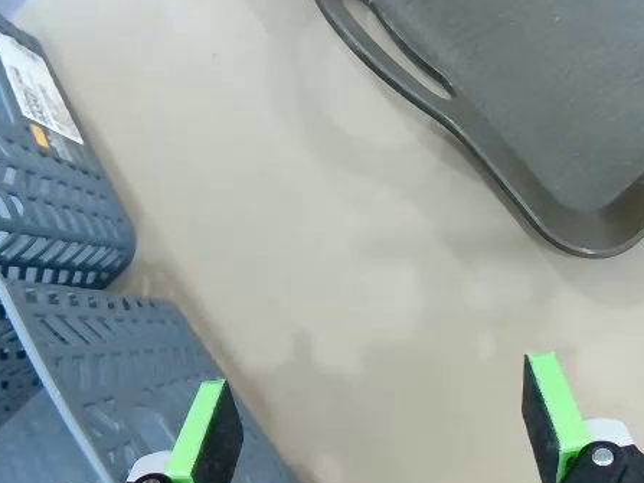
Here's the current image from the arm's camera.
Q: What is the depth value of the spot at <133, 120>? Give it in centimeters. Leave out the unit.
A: 28.9
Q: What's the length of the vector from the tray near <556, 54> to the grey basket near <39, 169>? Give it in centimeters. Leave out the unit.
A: 25.3
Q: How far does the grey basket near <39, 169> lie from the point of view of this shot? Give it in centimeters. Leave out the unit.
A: 21.5
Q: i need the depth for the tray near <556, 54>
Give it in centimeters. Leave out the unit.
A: 22.9
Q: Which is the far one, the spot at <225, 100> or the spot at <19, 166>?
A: spot at <225, 100>
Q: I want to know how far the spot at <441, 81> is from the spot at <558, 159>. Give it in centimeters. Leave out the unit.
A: 6.7
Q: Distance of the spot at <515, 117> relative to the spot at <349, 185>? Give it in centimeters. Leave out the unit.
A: 8.7
